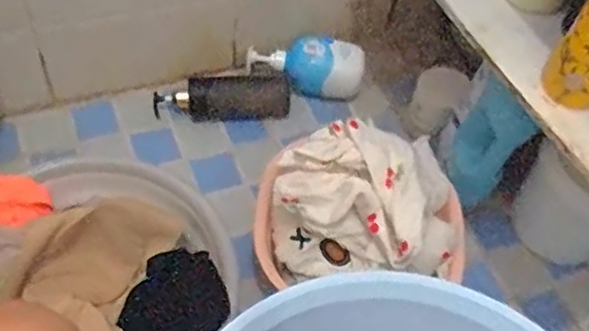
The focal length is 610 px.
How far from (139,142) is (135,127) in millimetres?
25

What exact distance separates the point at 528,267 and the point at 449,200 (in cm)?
20.2

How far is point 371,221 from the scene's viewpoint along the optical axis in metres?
0.726

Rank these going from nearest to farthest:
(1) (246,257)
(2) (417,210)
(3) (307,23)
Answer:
(2) (417,210) < (1) (246,257) < (3) (307,23)

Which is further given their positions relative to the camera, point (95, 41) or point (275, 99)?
point (275, 99)

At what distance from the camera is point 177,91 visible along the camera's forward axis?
100.1 centimetres

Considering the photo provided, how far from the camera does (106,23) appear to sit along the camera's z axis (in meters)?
0.926

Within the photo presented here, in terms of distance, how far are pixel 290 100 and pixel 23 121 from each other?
17.09 inches

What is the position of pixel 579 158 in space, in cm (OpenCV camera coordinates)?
(28.5, -0.6, 62.1)

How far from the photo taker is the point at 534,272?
3.035 feet

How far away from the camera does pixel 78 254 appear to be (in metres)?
0.660

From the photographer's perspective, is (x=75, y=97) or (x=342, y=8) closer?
(x=75, y=97)

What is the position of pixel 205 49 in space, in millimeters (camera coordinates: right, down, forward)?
(-146, -191, 1010)

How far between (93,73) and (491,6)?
60.0 centimetres

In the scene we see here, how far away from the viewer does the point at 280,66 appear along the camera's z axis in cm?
105.7

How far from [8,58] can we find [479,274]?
2.619ft

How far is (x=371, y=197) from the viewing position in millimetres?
714

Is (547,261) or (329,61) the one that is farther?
(329,61)

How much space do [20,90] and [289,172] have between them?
48.6 centimetres

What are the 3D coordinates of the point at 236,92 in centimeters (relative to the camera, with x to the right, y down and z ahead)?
(-9.8, -12.2, 103.1)

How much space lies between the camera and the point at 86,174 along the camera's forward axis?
79.4 cm

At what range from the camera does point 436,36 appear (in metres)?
1.157

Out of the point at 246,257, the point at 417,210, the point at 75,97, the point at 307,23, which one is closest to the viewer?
the point at 417,210
